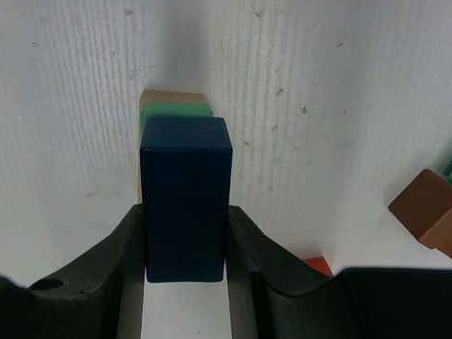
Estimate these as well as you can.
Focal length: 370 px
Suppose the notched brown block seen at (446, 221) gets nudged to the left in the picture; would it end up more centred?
yes
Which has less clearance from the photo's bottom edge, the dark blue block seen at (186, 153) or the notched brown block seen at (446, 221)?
the notched brown block
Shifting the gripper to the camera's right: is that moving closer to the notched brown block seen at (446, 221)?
yes
